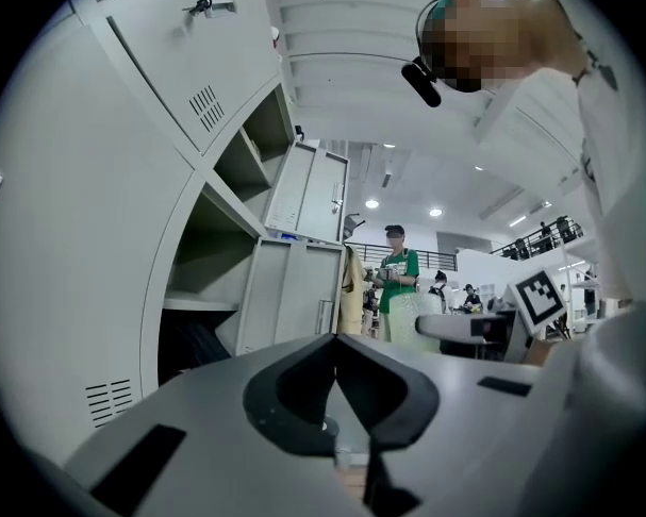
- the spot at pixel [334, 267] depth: 44.6 centimeters
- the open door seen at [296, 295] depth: 42.2 centimeters
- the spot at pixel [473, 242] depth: 544.1 centimeters
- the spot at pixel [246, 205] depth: 56.1 centimeters
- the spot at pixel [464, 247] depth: 553.2 centimeters
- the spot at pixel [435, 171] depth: 372.8 centimeters
